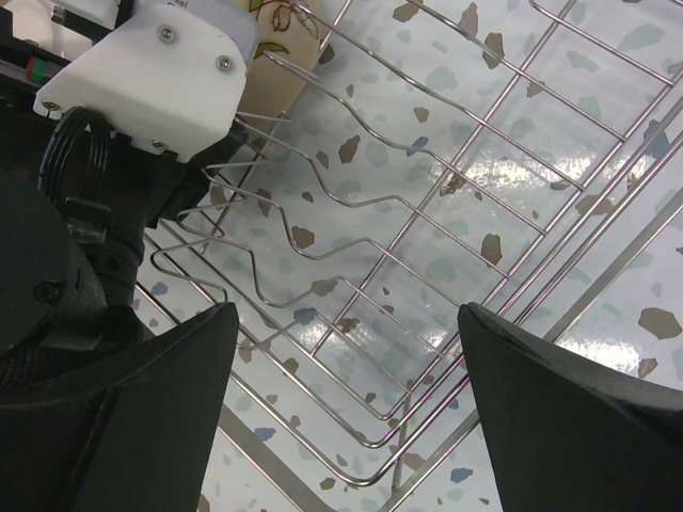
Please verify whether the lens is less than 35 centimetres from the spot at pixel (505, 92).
yes
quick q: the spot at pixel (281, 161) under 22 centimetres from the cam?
no
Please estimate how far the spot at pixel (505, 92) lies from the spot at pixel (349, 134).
10.0 centimetres
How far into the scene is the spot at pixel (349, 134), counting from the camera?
28.3 centimetres
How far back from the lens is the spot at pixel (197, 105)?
15.1 centimetres
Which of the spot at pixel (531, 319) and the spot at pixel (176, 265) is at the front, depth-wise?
the spot at pixel (531, 319)
